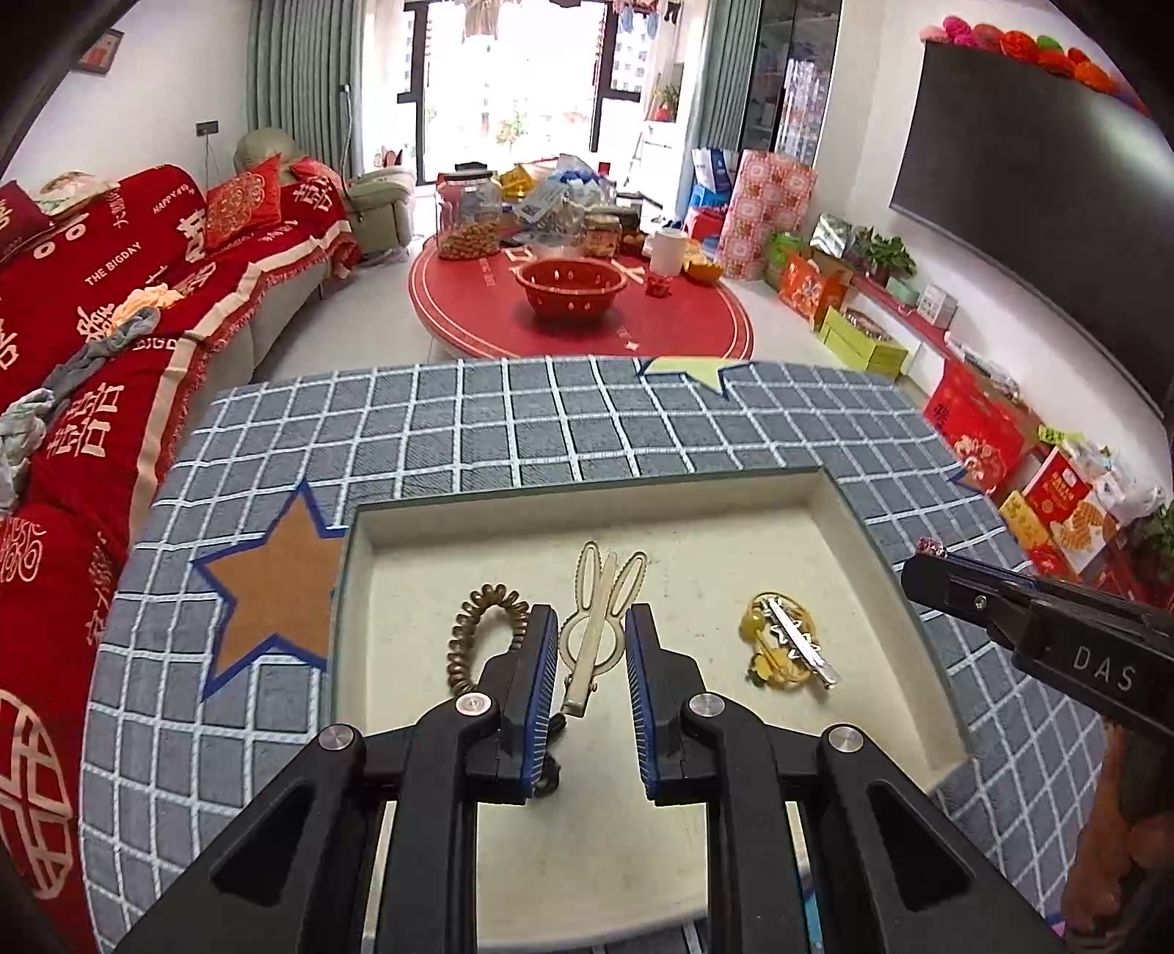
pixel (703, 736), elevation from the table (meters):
0.131
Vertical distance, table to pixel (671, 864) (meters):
0.000
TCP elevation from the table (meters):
0.088
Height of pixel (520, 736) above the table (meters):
0.129
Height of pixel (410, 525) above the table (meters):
0.020
